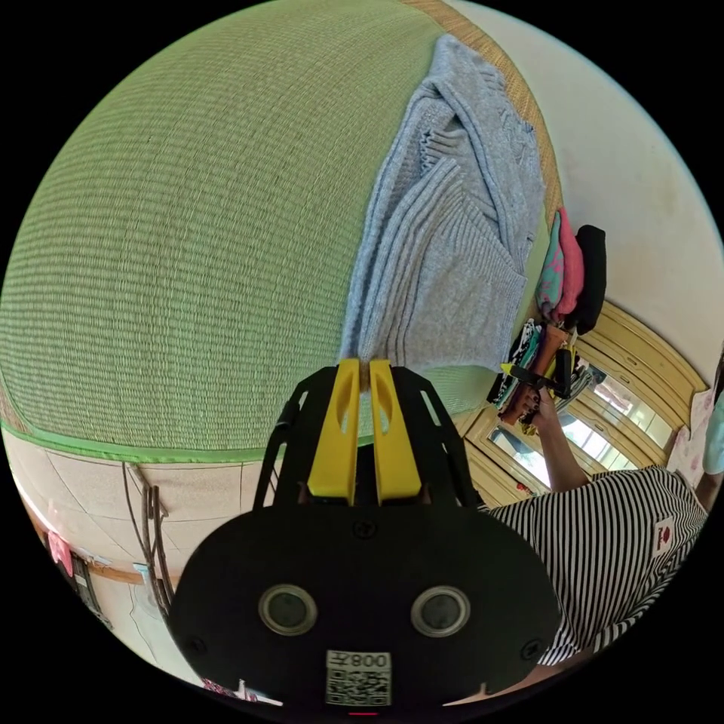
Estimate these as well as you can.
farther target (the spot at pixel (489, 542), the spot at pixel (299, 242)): spot at pixel (299, 242)
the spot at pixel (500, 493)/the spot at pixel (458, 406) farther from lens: spot at pixel (500, 493)
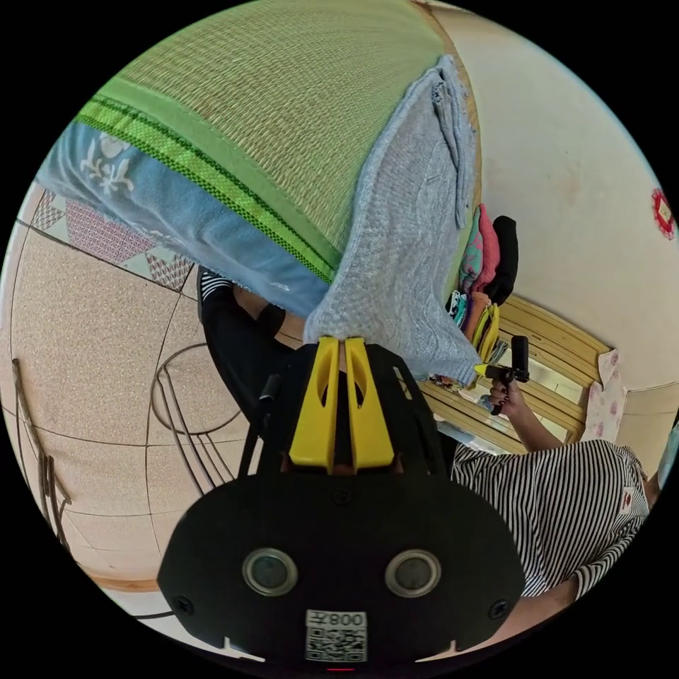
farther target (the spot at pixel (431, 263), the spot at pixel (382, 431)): spot at pixel (431, 263)
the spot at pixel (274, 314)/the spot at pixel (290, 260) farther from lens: spot at pixel (274, 314)
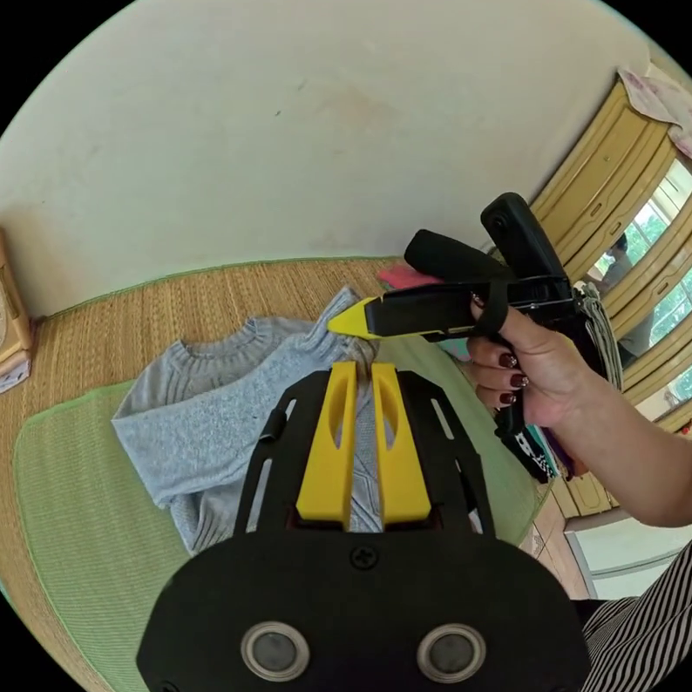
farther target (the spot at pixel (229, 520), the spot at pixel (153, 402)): spot at pixel (153, 402)
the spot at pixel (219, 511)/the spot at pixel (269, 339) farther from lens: spot at pixel (269, 339)
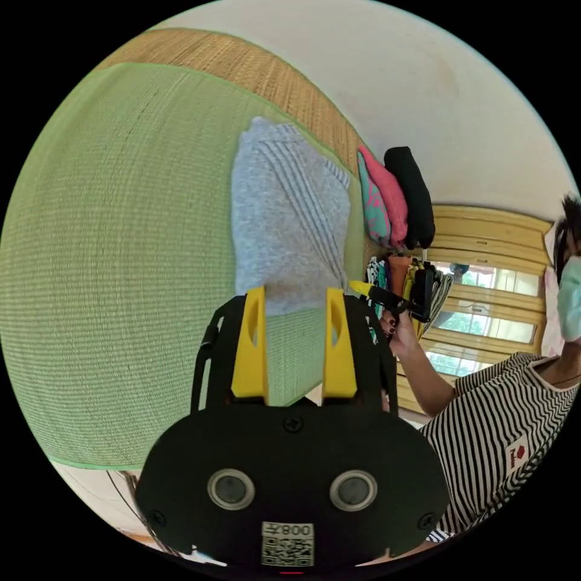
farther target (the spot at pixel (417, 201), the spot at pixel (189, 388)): spot at pixel (417, 201)
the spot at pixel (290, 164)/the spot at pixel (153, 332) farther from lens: spot at pixel (290, 164)
